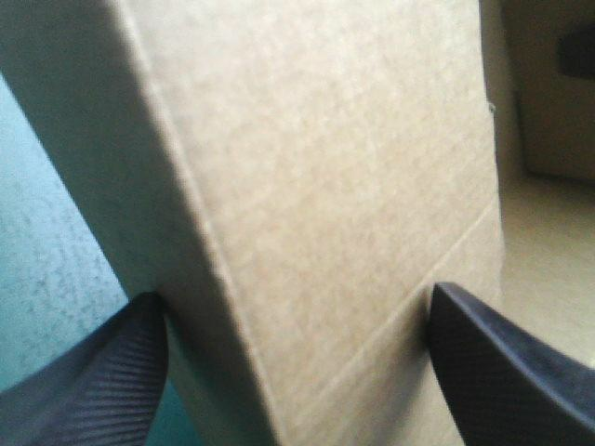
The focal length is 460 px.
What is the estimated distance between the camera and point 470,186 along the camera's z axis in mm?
142

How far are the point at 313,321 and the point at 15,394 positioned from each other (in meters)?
0.053

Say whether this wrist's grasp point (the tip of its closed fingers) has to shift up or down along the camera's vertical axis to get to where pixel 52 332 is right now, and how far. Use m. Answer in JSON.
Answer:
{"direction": "down", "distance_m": 0.061}

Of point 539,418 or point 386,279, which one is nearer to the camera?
point 539,418

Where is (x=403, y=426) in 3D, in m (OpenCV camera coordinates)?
(0.029, 0.061, 0.124)

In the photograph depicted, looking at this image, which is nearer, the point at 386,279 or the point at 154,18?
the point at 154,18

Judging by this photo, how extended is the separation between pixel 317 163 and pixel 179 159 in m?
0.030

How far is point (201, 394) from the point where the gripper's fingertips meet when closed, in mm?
40

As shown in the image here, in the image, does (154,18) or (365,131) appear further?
(365,131)

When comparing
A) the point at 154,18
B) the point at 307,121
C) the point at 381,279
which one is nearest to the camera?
the point at 154,18

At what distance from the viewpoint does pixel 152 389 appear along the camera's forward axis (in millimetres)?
106

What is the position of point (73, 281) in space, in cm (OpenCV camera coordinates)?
(-16.3, 6.0, 34.4)

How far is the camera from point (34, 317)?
32.4cm

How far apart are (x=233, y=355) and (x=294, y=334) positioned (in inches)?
0.49

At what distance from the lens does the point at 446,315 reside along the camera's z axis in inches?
4.20

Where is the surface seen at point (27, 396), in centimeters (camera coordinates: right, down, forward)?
(-4.2, 3.1, 7.3)

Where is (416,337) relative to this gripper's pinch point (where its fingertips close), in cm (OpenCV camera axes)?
(3.2, 0.6, 0.5)

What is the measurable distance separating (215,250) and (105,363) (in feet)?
0.102

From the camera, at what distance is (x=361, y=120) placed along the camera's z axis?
0.100 m

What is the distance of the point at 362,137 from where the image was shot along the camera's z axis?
101 mm

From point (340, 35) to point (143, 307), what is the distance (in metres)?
0.073

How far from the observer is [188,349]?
11.7 centimetres

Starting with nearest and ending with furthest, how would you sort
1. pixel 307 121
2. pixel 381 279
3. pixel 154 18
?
1. pixel 154 18
2. pixel 307 121
3. pixel 381 279

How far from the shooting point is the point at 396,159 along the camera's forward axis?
11.1 cm

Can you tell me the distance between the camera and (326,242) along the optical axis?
3.73 inches

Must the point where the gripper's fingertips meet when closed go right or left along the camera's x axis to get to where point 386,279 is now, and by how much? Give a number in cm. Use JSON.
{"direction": "right", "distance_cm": 2.1}
